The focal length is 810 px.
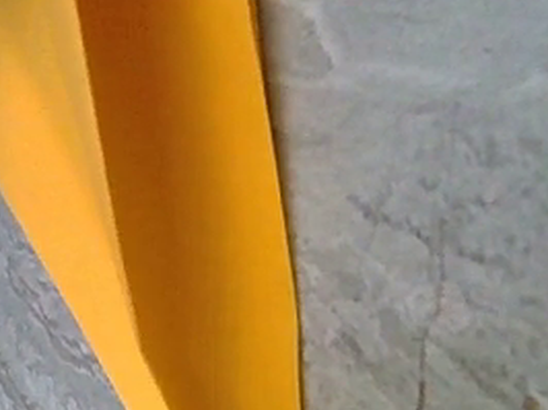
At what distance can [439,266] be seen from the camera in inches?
2.97

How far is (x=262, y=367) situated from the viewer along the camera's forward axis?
0.092 m

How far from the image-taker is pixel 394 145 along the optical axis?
7.7 cm

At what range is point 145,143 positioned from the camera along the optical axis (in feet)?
0.319

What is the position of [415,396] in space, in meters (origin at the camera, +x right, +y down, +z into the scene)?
(0.014, 0.019, 0.080)

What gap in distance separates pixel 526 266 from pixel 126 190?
5.0 centimetres

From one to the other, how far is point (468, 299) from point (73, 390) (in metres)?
0.078

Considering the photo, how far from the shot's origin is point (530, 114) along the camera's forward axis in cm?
6.7

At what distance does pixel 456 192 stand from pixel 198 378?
4.1 centimetres

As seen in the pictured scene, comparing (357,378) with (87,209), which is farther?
(87,209)

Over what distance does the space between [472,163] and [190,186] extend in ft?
0.117

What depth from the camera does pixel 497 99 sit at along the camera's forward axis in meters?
0.069

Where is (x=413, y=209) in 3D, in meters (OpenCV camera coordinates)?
(0.013, 0.000, 0.077)

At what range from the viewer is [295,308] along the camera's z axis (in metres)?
0.089

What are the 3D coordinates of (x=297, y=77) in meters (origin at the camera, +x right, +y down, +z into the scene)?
(0.002, -0.013, 0.084)

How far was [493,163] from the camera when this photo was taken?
70 mm

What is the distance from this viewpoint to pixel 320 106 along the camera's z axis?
0.083 metres

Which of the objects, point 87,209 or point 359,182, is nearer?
point 359,182

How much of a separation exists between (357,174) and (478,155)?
14mm
